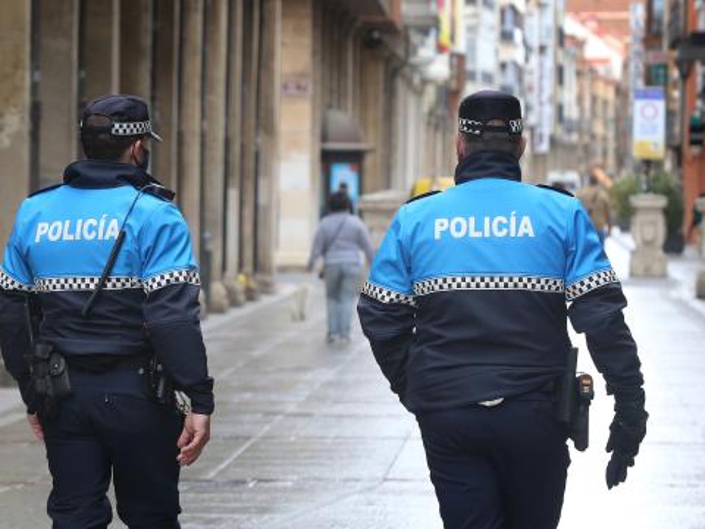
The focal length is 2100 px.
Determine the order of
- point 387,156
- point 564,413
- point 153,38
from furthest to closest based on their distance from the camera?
point 387,156
point 153,38
point 564,413

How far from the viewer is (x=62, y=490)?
6.16 meters

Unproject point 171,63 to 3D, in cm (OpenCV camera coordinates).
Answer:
(-231, -256, 2677)

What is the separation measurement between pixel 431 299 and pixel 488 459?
0.49 metres

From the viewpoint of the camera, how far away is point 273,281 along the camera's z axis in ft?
110

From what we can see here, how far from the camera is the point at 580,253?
5984 mm

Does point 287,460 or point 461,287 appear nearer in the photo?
point 461,287

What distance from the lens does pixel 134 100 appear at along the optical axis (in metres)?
6.44

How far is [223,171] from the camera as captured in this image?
30.1 meters

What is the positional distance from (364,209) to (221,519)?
25.5m

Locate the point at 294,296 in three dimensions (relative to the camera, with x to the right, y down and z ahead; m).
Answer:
(-0.74, 0.40, 26.75)

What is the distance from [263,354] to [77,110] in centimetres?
306

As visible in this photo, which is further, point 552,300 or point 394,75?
point 394,75

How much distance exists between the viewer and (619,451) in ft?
19.5

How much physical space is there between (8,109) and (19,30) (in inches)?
26.2

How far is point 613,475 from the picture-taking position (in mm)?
6027

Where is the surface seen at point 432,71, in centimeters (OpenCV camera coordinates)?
(304, -734, 7975)

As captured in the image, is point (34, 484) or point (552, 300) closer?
point (552, 300)

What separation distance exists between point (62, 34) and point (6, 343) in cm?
1383

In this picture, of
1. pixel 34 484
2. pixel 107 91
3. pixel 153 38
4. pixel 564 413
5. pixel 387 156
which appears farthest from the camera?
pixel 387 156

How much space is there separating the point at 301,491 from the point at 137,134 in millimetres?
4890

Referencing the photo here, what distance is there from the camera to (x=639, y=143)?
193 ft

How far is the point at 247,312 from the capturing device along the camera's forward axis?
2869cm
